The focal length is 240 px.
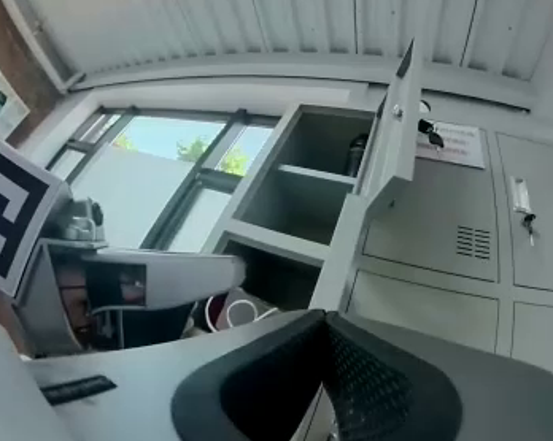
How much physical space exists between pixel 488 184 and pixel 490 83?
123.3 cm

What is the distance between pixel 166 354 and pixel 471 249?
18.86 inches

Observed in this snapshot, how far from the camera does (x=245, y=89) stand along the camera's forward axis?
167.9 centimetres

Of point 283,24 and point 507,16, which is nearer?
point 507,16

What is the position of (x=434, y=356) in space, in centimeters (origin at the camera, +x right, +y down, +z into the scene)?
(5.0, 4.8, 6.6)

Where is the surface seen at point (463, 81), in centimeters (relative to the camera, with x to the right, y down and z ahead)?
(108.9, -81.8, 99.8)

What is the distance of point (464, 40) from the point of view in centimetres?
89.9

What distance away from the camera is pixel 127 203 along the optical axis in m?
1.830

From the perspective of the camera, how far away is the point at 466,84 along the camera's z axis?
1.002 meters

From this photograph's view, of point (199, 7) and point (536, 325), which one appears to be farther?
point (199, 7)

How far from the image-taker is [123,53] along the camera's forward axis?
7.356 ft

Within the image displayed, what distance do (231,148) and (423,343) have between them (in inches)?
74.41

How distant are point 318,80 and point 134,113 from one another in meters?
2.293

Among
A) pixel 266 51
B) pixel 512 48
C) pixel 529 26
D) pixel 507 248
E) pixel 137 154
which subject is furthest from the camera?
pixel 137 154

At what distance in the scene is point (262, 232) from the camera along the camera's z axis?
1.644 feet

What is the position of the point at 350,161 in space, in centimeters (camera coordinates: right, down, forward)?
(20.8, -16.9, 64.7)

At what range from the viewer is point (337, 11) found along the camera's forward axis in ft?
3.736

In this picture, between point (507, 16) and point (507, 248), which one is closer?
point (507, 248)

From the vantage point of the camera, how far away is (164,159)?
198.2 cm

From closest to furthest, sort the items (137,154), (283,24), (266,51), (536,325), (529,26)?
(536,325)
(529,26)
(283,24)
(266,51)
(137,154)

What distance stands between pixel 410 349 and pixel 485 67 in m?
1.830

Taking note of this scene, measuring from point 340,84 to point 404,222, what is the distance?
1.307m

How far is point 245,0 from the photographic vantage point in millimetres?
1300
